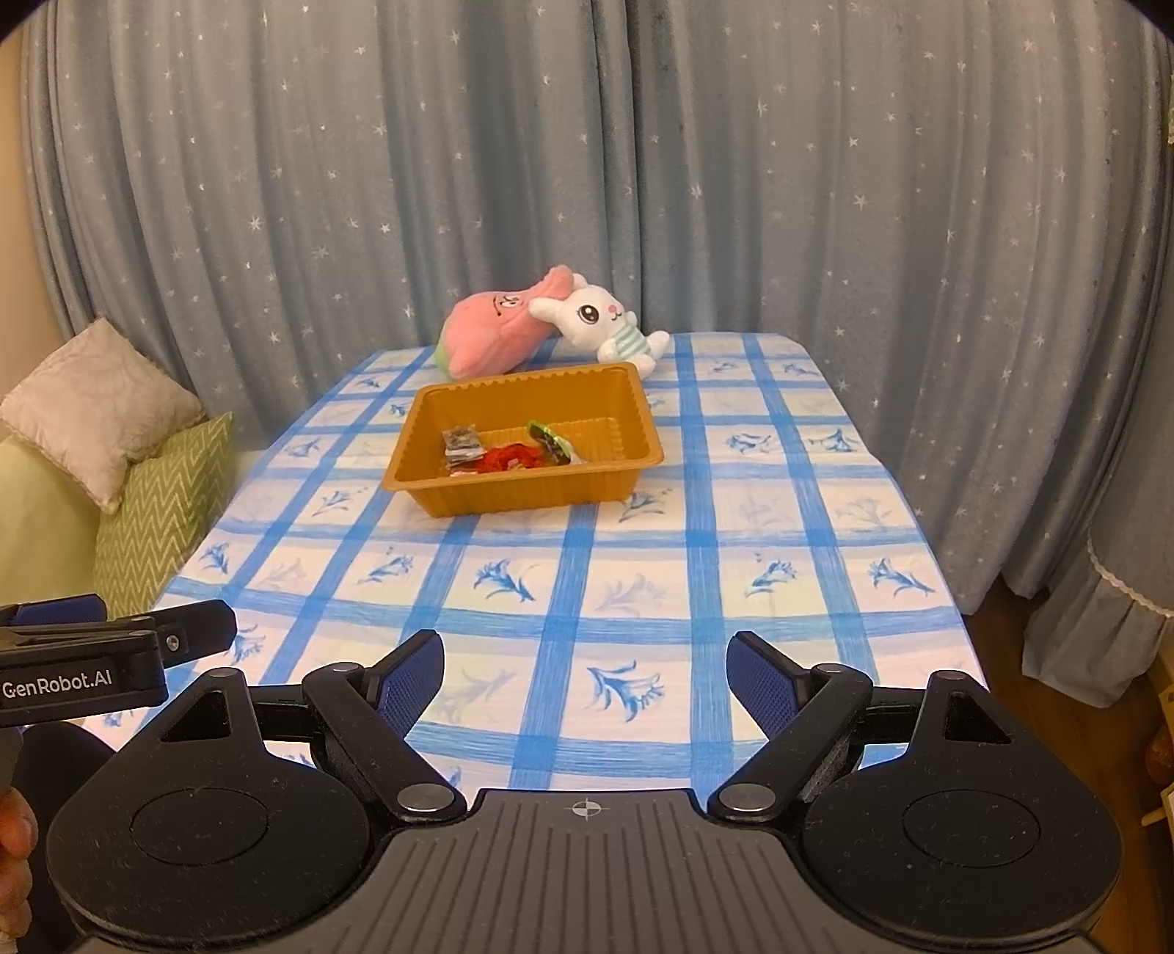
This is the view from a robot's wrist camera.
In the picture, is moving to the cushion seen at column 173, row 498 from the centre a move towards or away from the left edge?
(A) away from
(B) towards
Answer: B
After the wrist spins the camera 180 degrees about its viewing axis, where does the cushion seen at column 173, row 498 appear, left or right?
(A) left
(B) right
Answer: B
